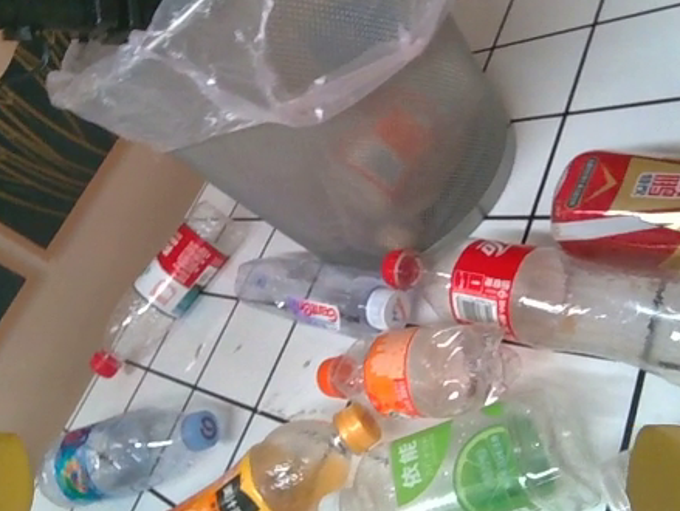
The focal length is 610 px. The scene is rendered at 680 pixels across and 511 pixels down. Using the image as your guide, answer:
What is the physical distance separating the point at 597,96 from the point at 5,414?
740 mm

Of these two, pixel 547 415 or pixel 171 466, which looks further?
pixel 171 466

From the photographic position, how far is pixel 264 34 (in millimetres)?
315

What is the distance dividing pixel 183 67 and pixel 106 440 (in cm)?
36.6

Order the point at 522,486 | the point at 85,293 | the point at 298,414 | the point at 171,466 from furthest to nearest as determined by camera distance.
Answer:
the point at 85,293, the point at 171,466, the point at 298,414, the point at 522,486

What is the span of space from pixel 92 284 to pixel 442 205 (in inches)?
21.29

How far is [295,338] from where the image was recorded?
554 millimetres

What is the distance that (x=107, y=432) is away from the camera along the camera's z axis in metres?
0.540

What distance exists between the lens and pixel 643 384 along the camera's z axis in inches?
13.86

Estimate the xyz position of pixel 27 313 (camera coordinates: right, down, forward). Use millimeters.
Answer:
(-394, 73, 754)

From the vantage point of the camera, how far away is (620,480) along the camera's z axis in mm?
330

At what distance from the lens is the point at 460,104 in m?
0.453

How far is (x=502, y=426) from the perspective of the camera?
33.0cm

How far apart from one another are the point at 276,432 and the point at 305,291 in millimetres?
122

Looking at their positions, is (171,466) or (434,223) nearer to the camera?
(434,223)

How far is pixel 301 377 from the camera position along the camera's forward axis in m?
0.523

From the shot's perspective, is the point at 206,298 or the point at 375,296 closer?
the point at 375,296

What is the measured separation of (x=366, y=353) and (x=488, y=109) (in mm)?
217

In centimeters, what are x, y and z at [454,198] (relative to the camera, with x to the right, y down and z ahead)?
(8.7, -4.3, 47.1)

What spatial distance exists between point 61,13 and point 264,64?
0.117 metres

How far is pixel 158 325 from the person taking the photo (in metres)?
0.678

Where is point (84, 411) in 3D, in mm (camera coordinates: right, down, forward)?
(-302, 184, 714)

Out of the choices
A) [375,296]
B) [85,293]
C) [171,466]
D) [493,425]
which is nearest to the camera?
[493,425]
